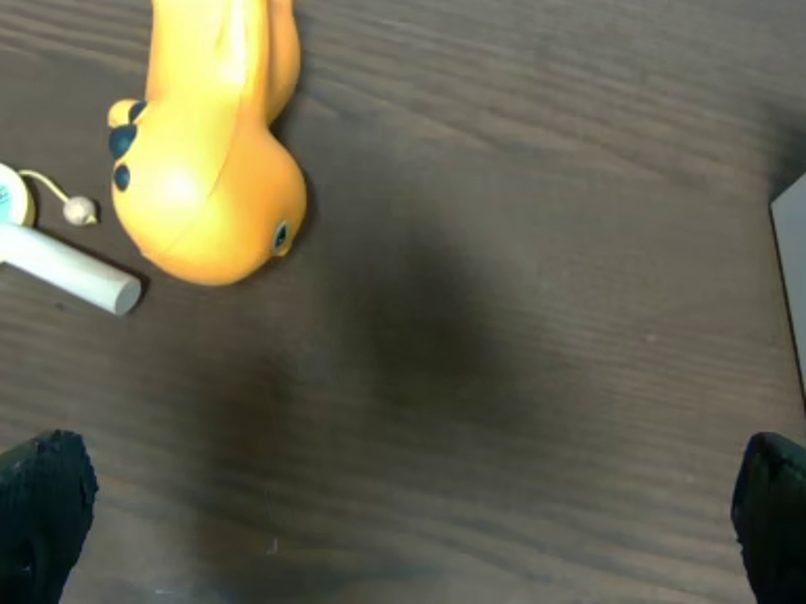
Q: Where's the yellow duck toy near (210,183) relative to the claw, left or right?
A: left
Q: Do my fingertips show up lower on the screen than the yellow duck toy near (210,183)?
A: yes
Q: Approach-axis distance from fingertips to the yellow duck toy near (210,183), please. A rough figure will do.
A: about 0.13 meters
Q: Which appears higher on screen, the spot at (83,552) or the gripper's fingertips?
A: the gripper's fingertips
